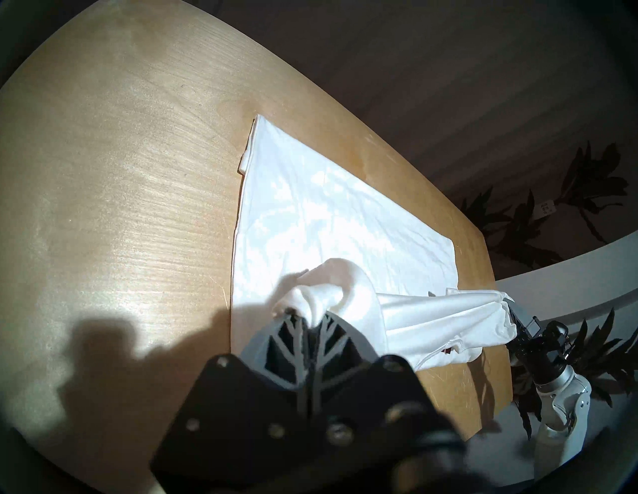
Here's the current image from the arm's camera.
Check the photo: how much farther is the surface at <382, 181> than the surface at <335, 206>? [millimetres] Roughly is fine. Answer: 122
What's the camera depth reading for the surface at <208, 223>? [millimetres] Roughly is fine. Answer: 204
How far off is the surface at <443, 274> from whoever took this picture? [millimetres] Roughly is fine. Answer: 492
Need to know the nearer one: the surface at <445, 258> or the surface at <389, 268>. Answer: surface at <389, 268>
